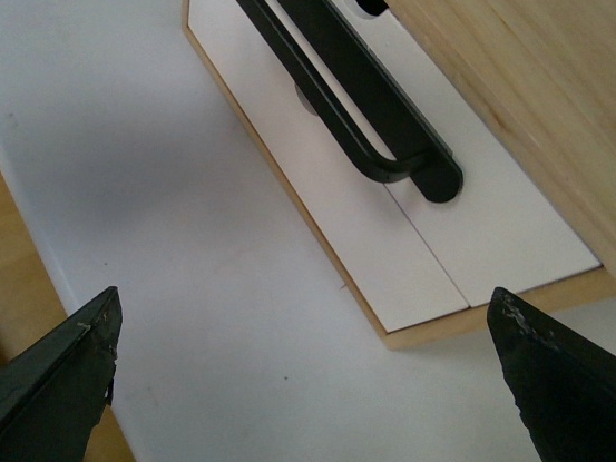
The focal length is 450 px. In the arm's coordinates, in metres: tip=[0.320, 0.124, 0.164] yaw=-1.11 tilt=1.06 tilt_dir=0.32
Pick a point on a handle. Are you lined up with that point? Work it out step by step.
Handle: pixel (423, 160)
Going straight down, the gripper lands at: (184, 397)
Error right in the picture: about 0.086 m
Error up in the picture: about 0.090 m
Picture right, in the arm's axes = (cos(yaw), sin(yaw)) = (cos(-1.11), sin(-1.11)) = (0.445, -0.896)
Picture up, in the arm's axes = (-sin(yaw), cos(yaw)) = (0.896, 0.445)
Move = error right * picture right + error up * picture up = 0.086 * (0.445, -0.896) + 0.090 * (0.896, 0.445) = (0.119, -0.037) m
Goal = tip + move = (0.320, 0.124) + (0.119, -0.037) = (0.439, 0.087) m
Distance to move = sqrt(0.119^2 + (-0.037)^2) = 0.125 m
Lined up (within 0.02 m)? 0.125 >= 0.02, so no
